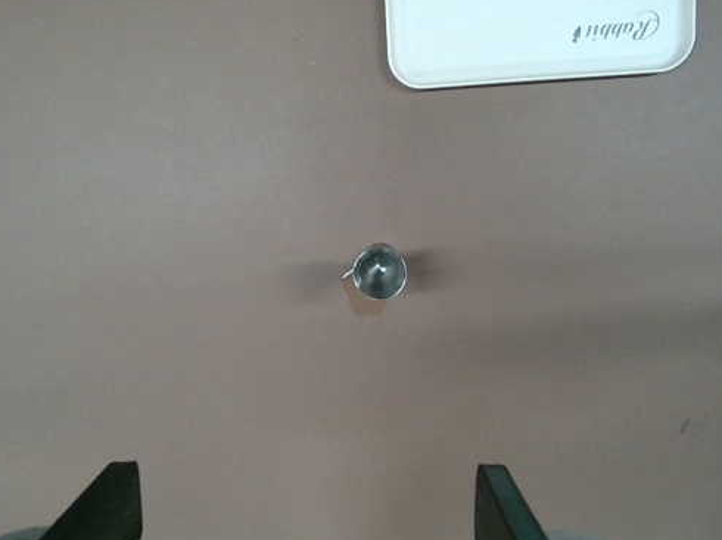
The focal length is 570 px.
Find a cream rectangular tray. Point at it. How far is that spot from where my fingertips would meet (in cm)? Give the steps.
Where the fingertips would meet: pixel (307, 498), depth ≈ 16.4 cm
Cream rectangular tray: pixel (538, 43), depth ≈ 58.5 cm
Forward = object depth - fingertip depth = 58.5 - 16.4 = 42.1 cm
Right of the fingertips ≈ 21.1 cm
Down from the fingertips ≈ -30.9 cm
Straight-line distance = √(forward² + right² + down²) = √(42.1² + 21.1² + (-30.9)²) = 56.3 cm
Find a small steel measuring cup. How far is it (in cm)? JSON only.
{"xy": [379, 272], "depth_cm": 52.6}
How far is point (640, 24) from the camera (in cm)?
57.8
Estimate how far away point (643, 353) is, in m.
0.627
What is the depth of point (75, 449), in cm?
67.3
